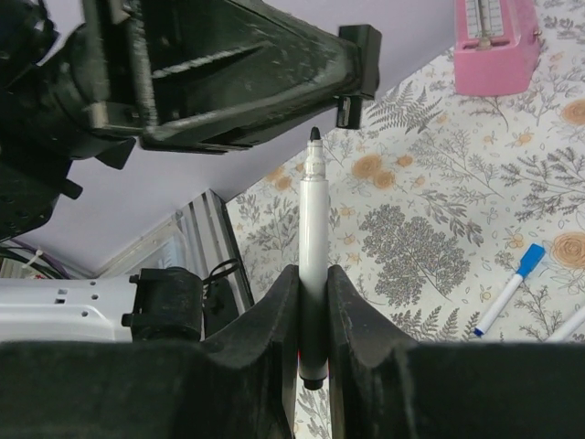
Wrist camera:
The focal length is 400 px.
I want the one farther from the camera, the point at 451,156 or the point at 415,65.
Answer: the point at 415,65
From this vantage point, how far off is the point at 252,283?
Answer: ~55.1cm
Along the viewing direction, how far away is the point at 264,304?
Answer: ~10.2cm
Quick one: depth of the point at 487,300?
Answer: ~37.9cm
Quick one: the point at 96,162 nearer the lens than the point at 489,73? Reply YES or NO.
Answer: NO
